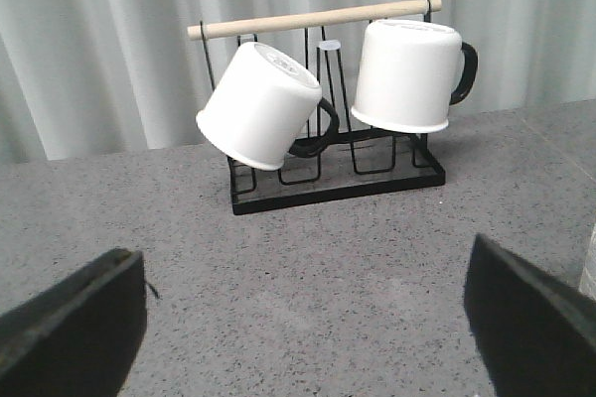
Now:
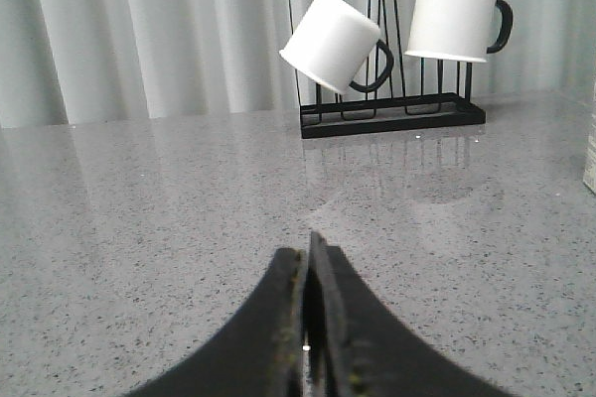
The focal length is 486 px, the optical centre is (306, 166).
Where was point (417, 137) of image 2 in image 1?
[369, 210]
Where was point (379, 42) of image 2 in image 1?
[321, 102]
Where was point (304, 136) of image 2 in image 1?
[236, 211]
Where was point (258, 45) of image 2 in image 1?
[175, 67]
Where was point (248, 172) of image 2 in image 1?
[163, 295]
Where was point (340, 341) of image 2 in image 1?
on the gripper
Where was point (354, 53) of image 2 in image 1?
[289, 126]
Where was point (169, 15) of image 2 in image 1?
[55, 36]
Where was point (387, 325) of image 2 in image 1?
on the gripper
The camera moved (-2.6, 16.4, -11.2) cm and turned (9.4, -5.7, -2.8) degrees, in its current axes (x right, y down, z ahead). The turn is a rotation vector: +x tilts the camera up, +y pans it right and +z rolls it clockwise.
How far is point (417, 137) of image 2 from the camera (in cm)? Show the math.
Match in image 1: (369, 210)
Lens distortion: small
With the camera's turn undone = (369, 210) rotated by (-9.4, 5.7, 2.8) degrees = (417, 298)
Disparity in y = 298 - 137 = 161 px
Pixels from centre = 298 - 166 = 132 px
Depth = (focal length * move down - pixels from centre * move ahead) / disparity = (486 * 16.4 - 132 * (-11.2)) / 161 = (7970.4 - (-1478.4)) / 161 = 9448.8 / 161 = 58.7 cm
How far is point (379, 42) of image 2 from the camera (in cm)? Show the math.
Match in image 1: (321, 102)
Lens distortion: small
With the camera's turn undone = (321, 102) rotated by (-9.4, 5.7, 2.8) degrees = (371, 184)
Disparity in y = 184 - 42 = 142 px
Pixels from centre = 184 - 166 = 18 px
Depth = (focal length * move down - pixels from centre * move ahead) / disparity = (486 * 16.4 - 18 * (-11.2)) / 142 = (7970.4 - (-201.6)) / 142 = 8172 / 142 = 57.5 cm
